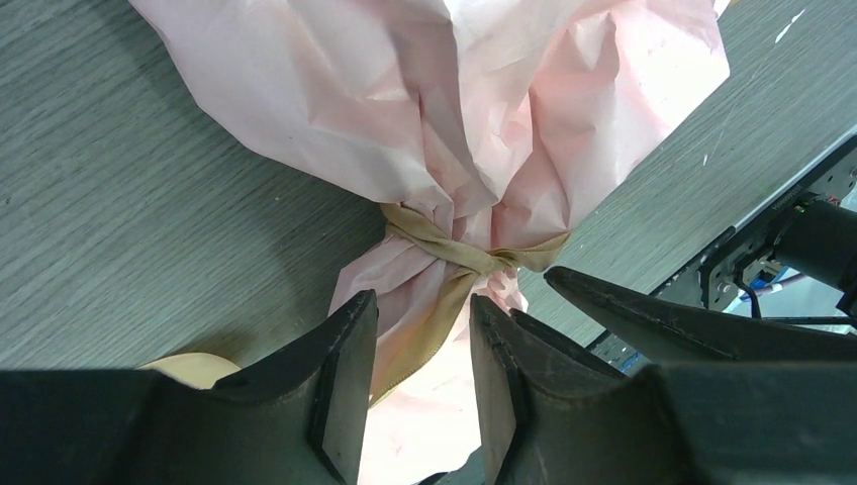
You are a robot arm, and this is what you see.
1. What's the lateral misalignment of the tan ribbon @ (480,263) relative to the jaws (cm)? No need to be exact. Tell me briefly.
Maybe 2 cm right.
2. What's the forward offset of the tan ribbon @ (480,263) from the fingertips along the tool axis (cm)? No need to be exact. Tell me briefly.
Around 1 cm forward.
